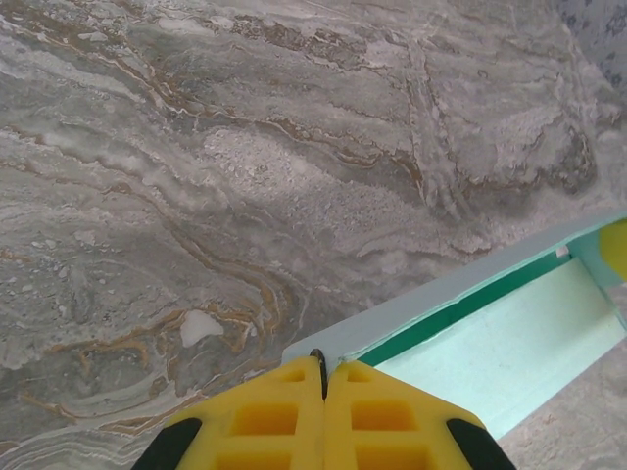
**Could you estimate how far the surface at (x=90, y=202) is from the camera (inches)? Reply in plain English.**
The camera is separated from the surface at (x=90, y=202) by 8.2 inches.

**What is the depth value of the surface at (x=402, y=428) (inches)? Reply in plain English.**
From the viewpoint of this photo, the surface at (x=402, y=428) is 2.7 inches away.

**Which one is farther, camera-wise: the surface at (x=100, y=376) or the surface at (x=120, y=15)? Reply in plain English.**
In terms of distance to the camera, between the surface at (x=100, y=376) and the surface at (x=120, y=15) the larger belongs to the surface at (x=120, y=15).

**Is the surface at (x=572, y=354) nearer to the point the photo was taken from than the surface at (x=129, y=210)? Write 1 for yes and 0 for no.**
1

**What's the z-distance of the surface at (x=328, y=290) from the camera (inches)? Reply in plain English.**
Relative to the camera, the surface at (x=328, y=290) sits at a depth of 9.4 inches.

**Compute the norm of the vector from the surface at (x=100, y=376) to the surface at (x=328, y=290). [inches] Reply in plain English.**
The 3D distance between the surface at (x=100, y=376) and the surface at (x=328, y=290) comes to 5.1 inches.

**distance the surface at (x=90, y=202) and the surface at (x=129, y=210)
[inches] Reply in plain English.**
Measured point to point, the surface at (x=90, y=202) and the surface at (x=129, y=210) are 0.8 inches apart.

